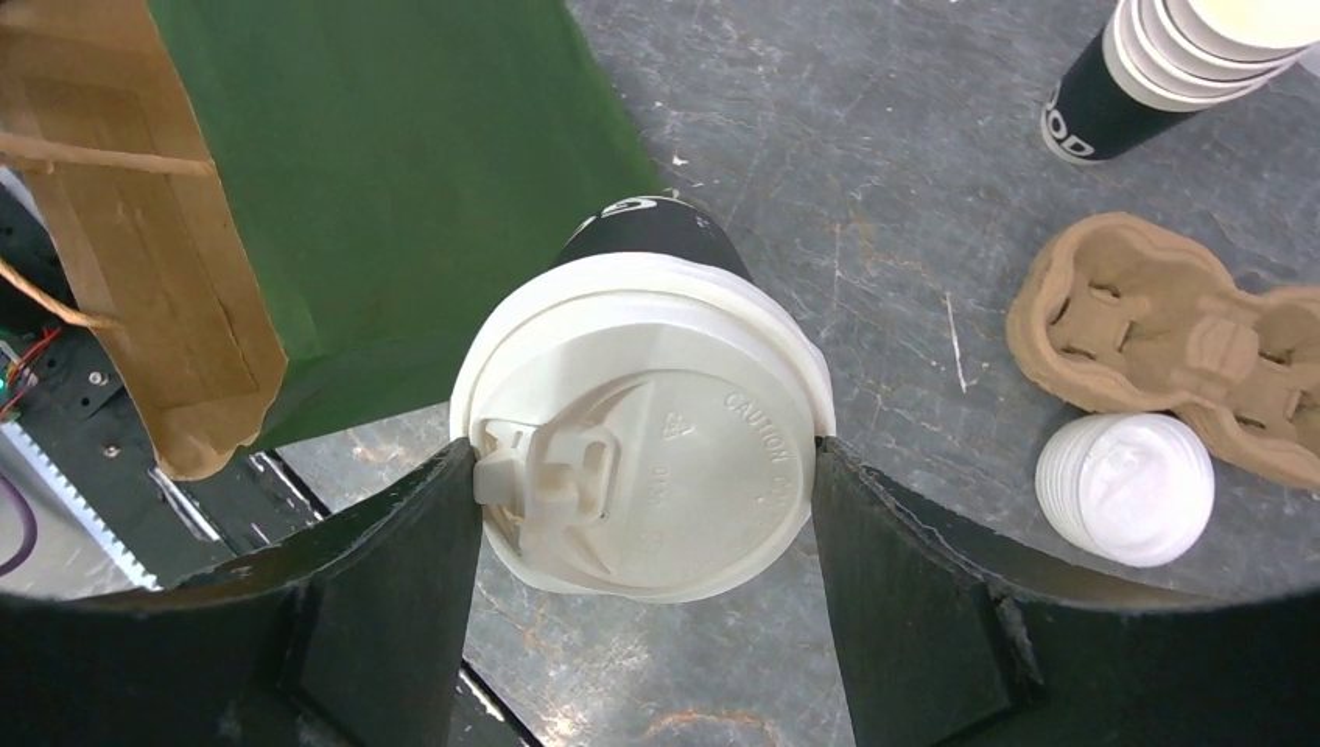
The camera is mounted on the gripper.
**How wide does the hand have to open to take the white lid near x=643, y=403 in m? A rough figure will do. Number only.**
0.08

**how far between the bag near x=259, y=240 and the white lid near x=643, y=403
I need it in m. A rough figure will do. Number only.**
0.14

